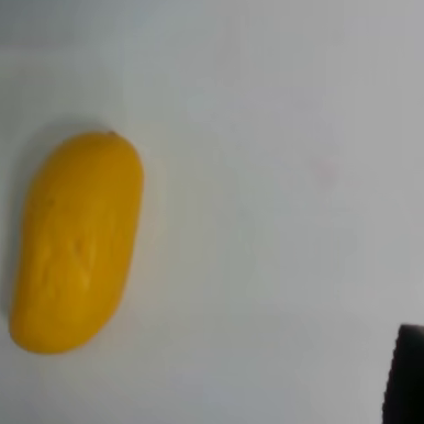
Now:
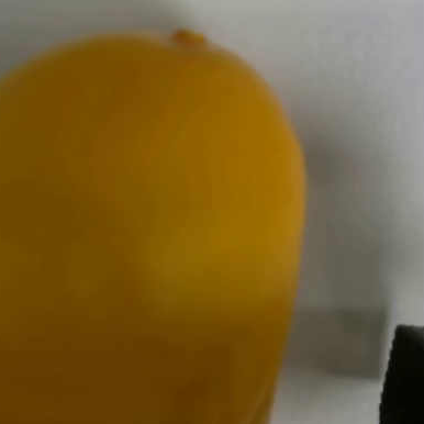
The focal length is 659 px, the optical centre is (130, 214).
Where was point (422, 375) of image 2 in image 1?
on the gripper
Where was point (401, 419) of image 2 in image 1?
on the gripper
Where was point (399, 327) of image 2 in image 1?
on the gripper
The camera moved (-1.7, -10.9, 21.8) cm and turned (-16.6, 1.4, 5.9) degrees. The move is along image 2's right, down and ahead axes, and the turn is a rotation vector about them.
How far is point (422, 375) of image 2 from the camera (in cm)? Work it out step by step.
Match in image 1: it moves with the camera, so can't triangulate
Depth ≈ 10.8 cm
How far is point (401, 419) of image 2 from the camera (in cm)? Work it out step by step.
Match in image 1: it moves with the camera, so can't triangulate
Depth ≈ 11.5 cm
